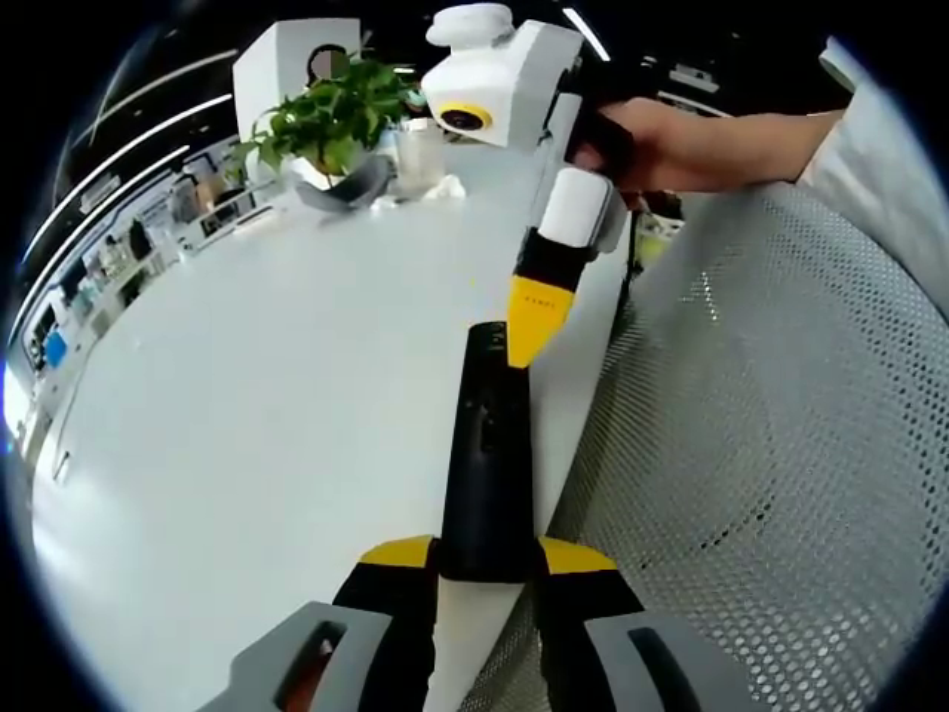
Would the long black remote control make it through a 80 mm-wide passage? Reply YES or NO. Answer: YES
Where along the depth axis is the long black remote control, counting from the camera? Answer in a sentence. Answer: The depth is 143 mm.
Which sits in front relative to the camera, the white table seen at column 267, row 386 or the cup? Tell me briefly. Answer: the white table
